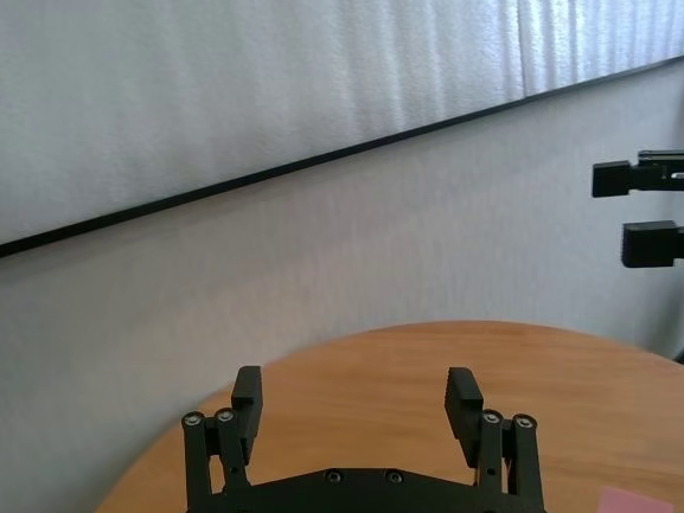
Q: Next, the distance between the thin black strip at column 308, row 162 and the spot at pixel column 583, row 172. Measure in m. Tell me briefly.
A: Approximately 0.748 m.
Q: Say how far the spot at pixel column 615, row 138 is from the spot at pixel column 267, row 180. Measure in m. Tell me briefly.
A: Just about 0.939 m.
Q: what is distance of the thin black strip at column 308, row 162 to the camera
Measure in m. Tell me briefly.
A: Looks like 0.588 m.
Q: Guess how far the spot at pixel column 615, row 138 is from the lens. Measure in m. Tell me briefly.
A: Roughly 1.125 m from the viewpoint.
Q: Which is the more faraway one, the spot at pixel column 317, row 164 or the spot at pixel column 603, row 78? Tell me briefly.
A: The spot at pixel column 603, row 78 is deeper.
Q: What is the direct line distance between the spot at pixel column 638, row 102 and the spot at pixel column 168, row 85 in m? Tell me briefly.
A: Roughly 1.165 m.
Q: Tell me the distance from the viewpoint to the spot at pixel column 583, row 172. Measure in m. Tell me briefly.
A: It's about 1.054 m away.
